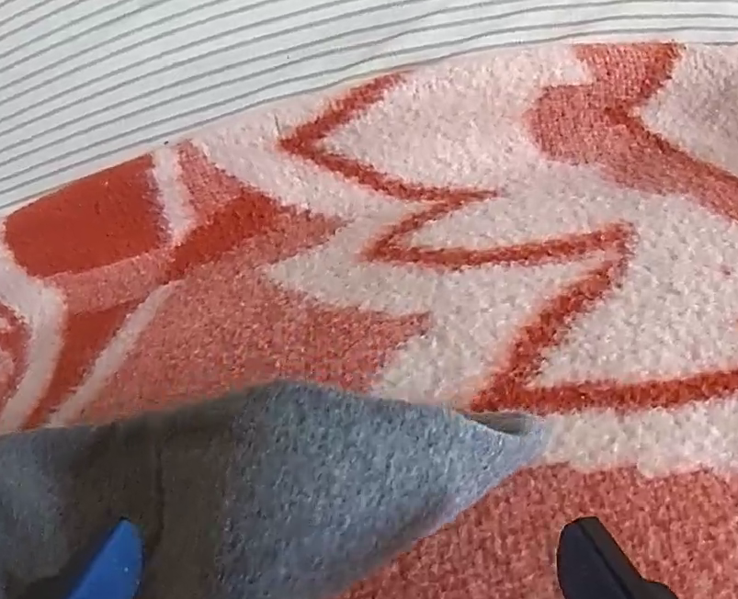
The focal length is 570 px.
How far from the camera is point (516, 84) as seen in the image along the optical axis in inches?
11.32

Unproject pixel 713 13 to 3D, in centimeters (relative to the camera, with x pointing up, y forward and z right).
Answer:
(18.5, 27.2, 21.3)

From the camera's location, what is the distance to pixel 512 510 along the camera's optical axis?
17.4cm

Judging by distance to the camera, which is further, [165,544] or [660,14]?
[660,14]

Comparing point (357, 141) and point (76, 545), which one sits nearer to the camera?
point (76, 545)

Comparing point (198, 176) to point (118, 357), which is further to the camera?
point (198, 176)

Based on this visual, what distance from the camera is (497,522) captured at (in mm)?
172

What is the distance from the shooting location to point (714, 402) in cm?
17.9

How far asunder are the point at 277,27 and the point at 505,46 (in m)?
0.12

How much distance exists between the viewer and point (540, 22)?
11.18 inches

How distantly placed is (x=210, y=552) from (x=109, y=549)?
0.103 ft

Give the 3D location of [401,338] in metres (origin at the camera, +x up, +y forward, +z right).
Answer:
(-0.016, 0.236, 0.013)

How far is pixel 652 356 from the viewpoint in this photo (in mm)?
199

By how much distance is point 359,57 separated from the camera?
0.29 metres

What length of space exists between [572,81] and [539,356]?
0.17 m

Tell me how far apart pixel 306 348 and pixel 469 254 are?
87mm

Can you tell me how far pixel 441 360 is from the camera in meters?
0.22

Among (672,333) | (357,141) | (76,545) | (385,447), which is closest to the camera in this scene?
(385,447)

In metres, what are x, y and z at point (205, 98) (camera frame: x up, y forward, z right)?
(0.116, 0.300, -0.091)

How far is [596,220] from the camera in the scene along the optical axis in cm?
25.9

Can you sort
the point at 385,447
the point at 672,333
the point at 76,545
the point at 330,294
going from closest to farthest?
the point at 385,447 → the point at 76,545 → the point at 672,333 → the point at 330,294

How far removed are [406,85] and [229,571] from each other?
0.26 metres

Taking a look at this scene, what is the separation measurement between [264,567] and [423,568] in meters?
0.08
